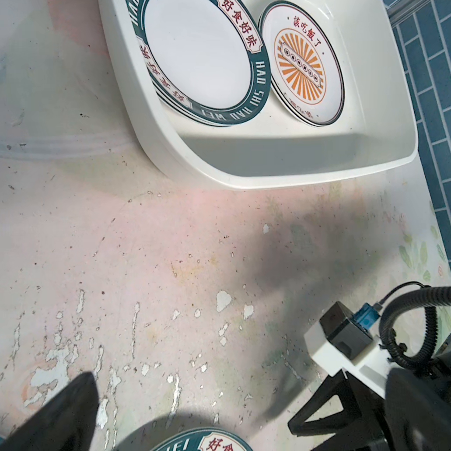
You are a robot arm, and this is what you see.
With respect to the gripper, is the sunburst plate located at (301, 65) located on the left or on the right? Tell me briefly.
Easy: right.
Left or right of the gripper: the lettered plate located at (195, 44)? Tell me briefly.
left
If I'm looking through this camera, how far away is the sunburst plate located at (301, 65)? Roughly is fine. Tell me briefly.
Around 44 centimeters.
The lettered plate located at (195, 44) — how far ahead of the fingertips along the approach axis? Roughly is fine. Tell me briefly.
Around 29 centimeters to go.
In the wrist-mounted camera's picture, how far above or below the tool's aim does the sunburst plate located at (301, 65) appear? Roughly is fine. Answer in a sentence.
Move 7 centimeters up.
